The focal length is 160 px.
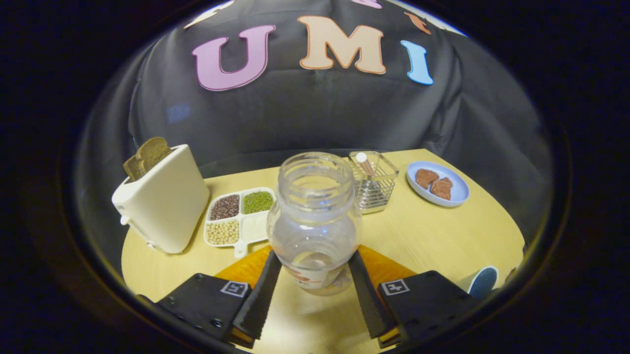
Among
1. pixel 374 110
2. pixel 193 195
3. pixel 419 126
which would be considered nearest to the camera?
pixel 193 195

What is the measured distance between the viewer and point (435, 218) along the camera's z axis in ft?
0.936

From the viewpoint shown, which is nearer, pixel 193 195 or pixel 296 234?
pixel 296 234

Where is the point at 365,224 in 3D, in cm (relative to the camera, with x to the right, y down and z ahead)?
(8.5, 8.8, 28.4)

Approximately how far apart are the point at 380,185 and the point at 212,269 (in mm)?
341

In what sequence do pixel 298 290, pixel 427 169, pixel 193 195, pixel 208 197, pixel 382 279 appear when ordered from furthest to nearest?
pixel 427 169 → pixel 208 197 → pixel 193 195 → pixel 298 290 → pixel 382 279

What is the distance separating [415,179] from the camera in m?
0.390

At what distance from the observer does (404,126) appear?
625 millimetres

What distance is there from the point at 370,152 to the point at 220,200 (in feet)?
1.150

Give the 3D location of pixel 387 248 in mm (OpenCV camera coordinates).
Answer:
(114, 125, 235)

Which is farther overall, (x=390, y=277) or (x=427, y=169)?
(x=427, y=169)

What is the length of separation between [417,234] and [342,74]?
584mm

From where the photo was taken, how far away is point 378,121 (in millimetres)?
588

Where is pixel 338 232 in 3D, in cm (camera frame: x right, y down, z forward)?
(1.1, 3.4, 9.1)

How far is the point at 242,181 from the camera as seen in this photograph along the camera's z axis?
0.390 m

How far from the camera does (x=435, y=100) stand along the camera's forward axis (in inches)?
21.83

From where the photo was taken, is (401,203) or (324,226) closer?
(324,226)

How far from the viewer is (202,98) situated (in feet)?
1.128

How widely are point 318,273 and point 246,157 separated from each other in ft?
1.801

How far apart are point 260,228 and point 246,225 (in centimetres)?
3.0

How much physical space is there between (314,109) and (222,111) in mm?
315

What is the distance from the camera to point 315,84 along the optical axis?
44.2 cm

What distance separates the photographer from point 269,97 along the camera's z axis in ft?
1.421
